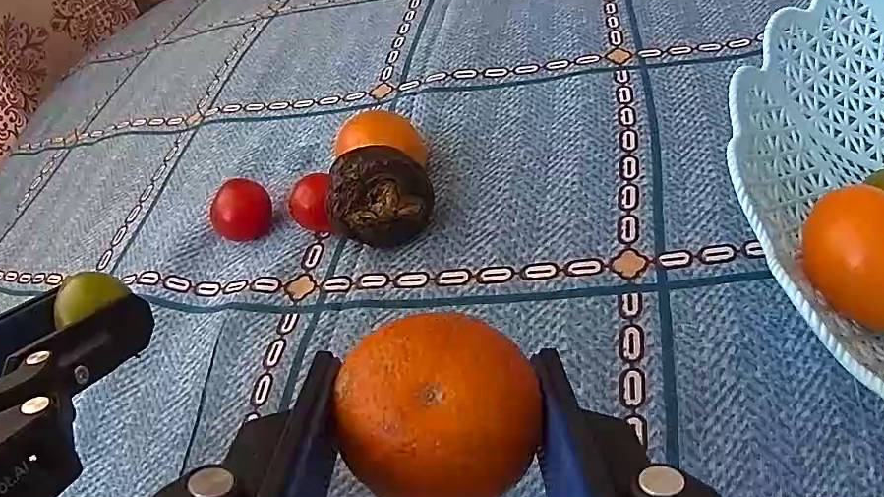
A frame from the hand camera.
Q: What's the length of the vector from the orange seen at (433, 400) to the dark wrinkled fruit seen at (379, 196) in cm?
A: 13 cm
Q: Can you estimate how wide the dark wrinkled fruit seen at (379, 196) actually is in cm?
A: 4 cm
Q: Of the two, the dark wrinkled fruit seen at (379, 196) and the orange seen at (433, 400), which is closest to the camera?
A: the orange
